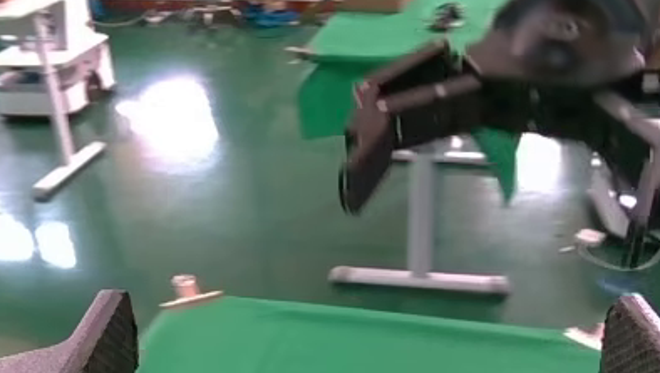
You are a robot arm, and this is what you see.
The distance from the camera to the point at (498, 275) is 2.41 meters.
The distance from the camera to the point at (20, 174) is 3.35 meters.
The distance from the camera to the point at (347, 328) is 0.91 meters.
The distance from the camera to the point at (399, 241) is 2.73 meters.
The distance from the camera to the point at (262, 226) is 2.87 meters.
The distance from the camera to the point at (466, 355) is 0.85 meters.
